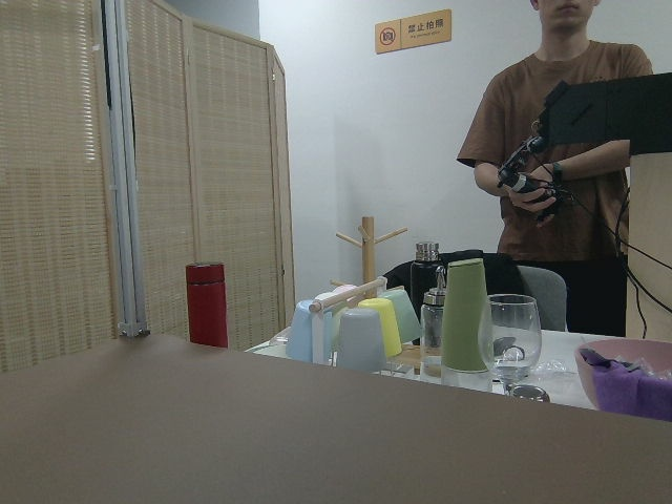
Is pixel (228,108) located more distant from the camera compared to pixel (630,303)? yep
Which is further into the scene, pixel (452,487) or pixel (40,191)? pixel (40,191)
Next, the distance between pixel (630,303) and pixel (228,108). 1402 mm
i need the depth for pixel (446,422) 480 mm
